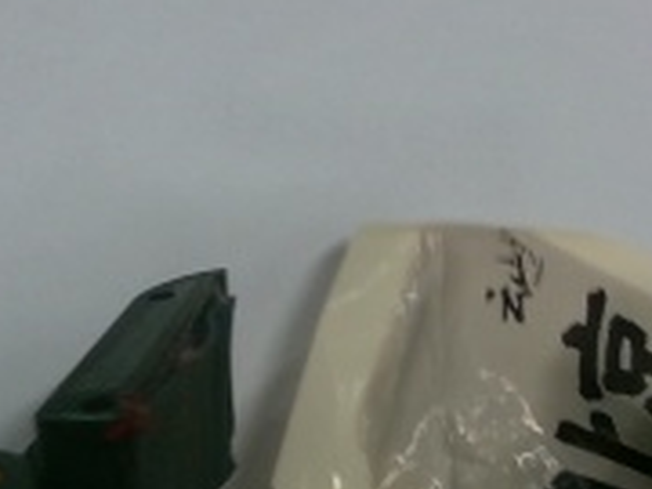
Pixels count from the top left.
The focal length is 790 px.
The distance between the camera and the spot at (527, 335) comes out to 10.4 cm.
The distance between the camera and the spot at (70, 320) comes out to 11.8 cm.
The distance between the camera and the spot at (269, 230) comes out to 13.3 cm.
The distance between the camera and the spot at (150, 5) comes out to 16.3 cm.
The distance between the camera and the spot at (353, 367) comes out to 10.4 cm.
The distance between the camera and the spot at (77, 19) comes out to 15.8 cm.
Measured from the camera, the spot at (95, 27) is 15.7 cm away.
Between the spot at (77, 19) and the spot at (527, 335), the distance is 10.7 cm.
